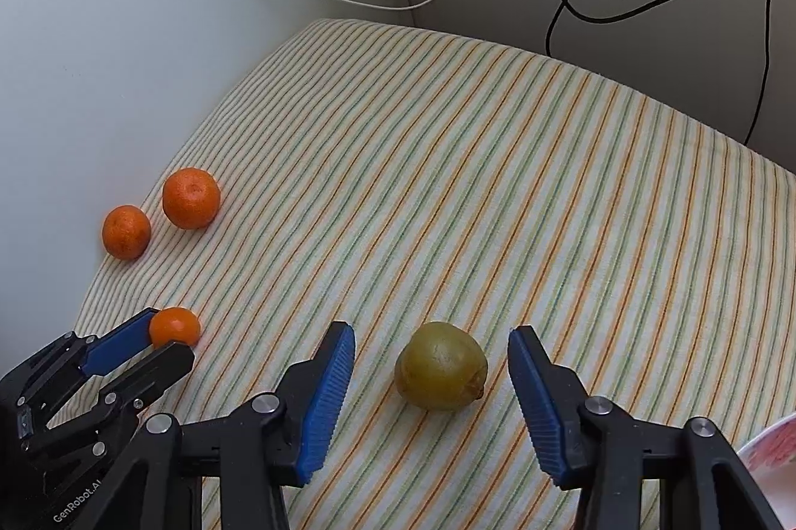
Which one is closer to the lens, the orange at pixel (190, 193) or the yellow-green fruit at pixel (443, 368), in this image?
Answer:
The yellow-green fruit.
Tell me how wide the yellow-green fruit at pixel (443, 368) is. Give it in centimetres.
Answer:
3.1cm.
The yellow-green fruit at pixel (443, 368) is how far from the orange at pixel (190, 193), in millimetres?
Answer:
168mm.
